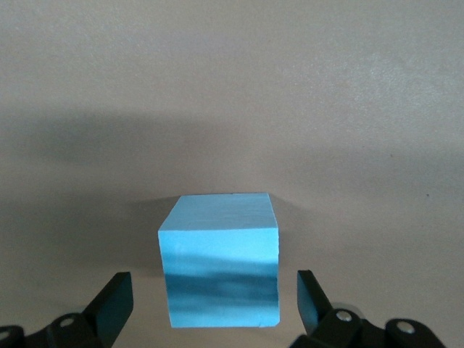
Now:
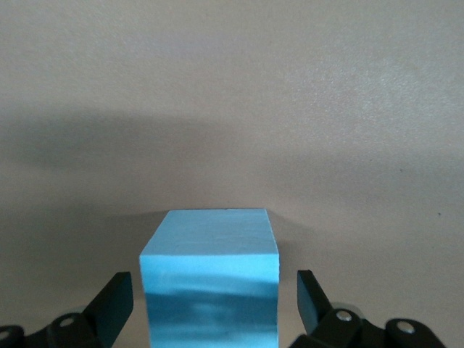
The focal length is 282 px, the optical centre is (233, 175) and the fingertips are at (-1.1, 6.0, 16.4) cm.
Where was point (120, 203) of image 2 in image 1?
[136, 189]
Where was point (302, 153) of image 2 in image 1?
[300, 141]
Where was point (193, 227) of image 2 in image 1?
[203, 208]
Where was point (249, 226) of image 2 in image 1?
[252, 207]
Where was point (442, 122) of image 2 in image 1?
[428, 110]
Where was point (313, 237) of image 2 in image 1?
[311, 218]
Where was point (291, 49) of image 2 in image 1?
[288, 47]
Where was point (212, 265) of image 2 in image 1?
[220, 238]
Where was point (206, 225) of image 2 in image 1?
[214, 206]
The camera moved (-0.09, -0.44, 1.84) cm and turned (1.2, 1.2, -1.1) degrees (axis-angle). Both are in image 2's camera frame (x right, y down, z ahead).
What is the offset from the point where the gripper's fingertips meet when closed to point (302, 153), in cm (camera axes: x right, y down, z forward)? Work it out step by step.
Match in image 1: (300, 141)
Lens distortion: small
Corrected for the turn = (300, 141) rotated by (-1.2, -1.2, 1.1) degrees = (294, 148)
Shift in x = 294 - 302 = -8 px, too small to triangulate
Estimated depth ≈ 16.9 cm
Right of the camera = (x - centre x) × depth / focal length = (302 - 233) × 16.9 / 282 = 4.1 cm
Down from the camera = (y - centre y) × depth / focal length = (153 - 175) × 16.9 / 282 = -1.3 cm
Offset = (right, down, depth) - fingertips = (4.1, -1.3, 16.9) - (-1.1, 6.0, 16.4) = (5.2, -7.3, 0.5) cm
Would closing now pinch that exact spot? no
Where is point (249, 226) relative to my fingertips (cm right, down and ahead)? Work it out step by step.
Match in image 1: (252, 207)
Lens distortion: small
Corrected for the turn = (252, 207) rotated by (-1.2, -1.2, 1.1) degrees = (245, 213)
Shift in y = 213 - 226 = -13 px
Pixels from centre = 213 - 175 = 38 px
Depth = (focal length × move down - pixels from centre × move ahead) / shift = (282 × (-0.44) - 38 × 1.84) / (-13) = (-124.08 - 69.92) / (-13) = -194 / (-13) = 14.9 cm
Right of the camera = (x - centre x) × depth / focal length = (249 - 233) × 14.9 / 282 = 0.8 cm
Down from the camera = (y - centre y) × depth / focal length = (226 - 175) × 14.9 / 282 = 2.7 cm
Offset = (right, down, depth) - fingertips = (0.8, 2.7, 14.9) - (-1.1, 6.0, 16.4) = (1.9, -3.3, -1.5) cm
Would closing now pinch that exact spot? no
